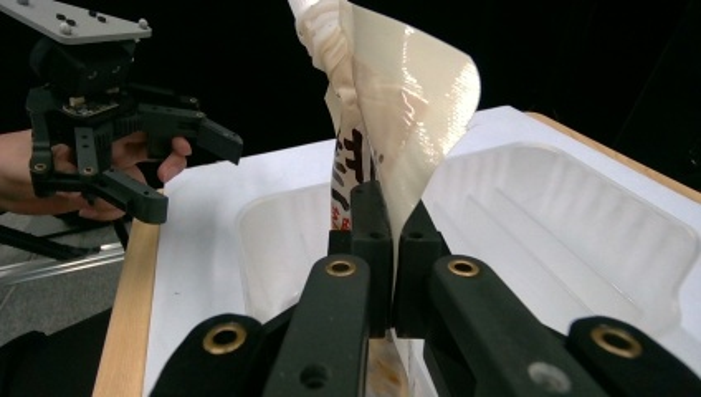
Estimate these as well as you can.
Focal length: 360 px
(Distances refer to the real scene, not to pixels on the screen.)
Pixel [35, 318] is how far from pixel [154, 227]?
approx 103.1 cm

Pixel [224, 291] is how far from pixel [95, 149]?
approx 13.7 cm

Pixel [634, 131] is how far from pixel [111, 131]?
approx 137.2 cm

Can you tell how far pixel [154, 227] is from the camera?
Its depth is about 38.9 cm.

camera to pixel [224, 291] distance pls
Maybe 28.8 cm.

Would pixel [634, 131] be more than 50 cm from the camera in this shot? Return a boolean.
True

